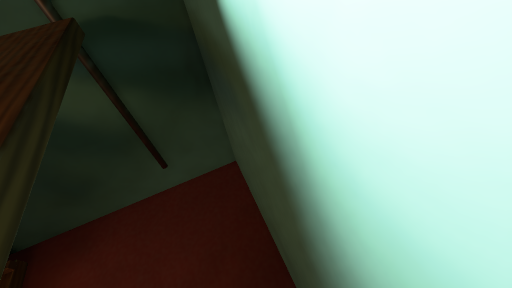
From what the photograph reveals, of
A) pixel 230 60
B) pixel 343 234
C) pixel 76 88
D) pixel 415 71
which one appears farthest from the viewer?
pixel 76 88

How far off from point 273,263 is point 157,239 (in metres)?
1.25

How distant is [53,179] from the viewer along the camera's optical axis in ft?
6.75

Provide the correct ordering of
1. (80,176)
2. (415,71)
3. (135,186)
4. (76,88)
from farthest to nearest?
(135,186) > (80,176) > (76,88) > (415,71)

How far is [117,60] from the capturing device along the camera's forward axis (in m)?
1.63

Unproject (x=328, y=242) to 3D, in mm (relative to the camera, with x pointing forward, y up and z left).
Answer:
(600, -268, -197)

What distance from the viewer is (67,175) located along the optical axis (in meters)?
2.09

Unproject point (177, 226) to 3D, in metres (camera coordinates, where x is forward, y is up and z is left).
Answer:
(2.412, -0.901, 0.858)

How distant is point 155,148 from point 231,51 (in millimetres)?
1781

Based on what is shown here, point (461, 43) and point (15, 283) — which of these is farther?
point (15, 283)

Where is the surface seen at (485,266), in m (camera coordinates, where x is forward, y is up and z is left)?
(0.201, -0.111, -0.209)

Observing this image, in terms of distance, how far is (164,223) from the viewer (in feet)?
8.06

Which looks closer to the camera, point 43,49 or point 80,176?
point 43,49

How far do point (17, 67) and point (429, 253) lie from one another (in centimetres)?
130.8

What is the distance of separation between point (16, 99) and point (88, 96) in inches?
48.31

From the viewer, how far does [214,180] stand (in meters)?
2.75

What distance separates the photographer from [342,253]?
1.745 feet

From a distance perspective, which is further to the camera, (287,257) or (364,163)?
(287,257)

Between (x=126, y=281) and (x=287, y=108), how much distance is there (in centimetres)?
249.8

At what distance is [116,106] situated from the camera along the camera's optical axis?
1.81m

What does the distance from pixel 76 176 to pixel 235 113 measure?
1.88 metres

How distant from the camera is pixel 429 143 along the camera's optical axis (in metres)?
0.21

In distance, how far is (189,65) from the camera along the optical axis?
1.86m
